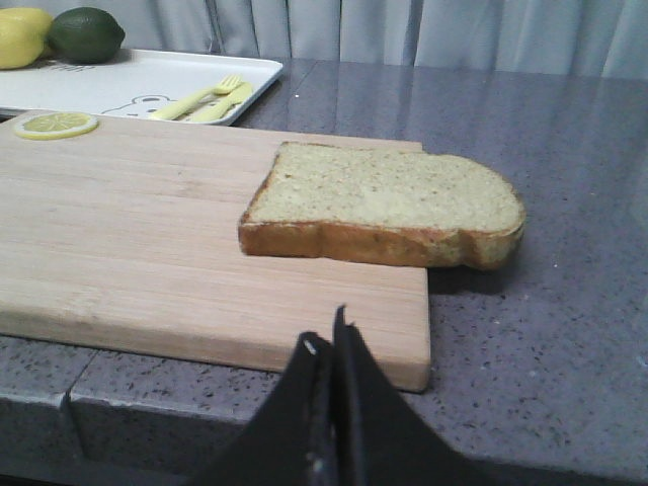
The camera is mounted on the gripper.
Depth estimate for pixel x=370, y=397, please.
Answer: 8.3 centimeters.
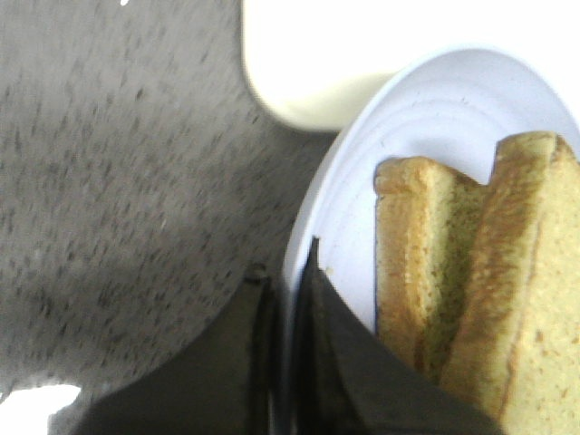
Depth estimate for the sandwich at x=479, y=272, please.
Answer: 15.8 centimeters.
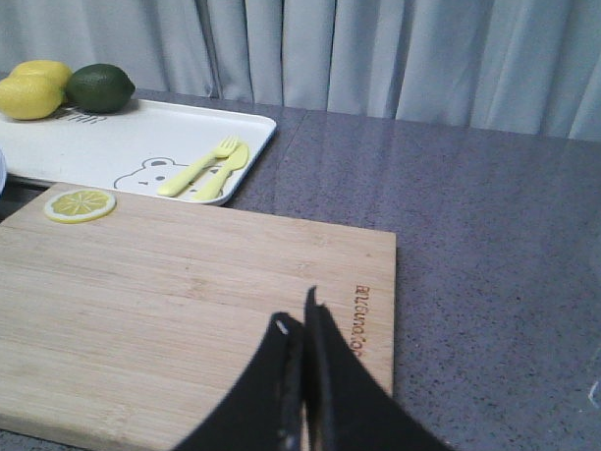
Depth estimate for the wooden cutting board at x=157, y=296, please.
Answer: 34.2 centimeters.
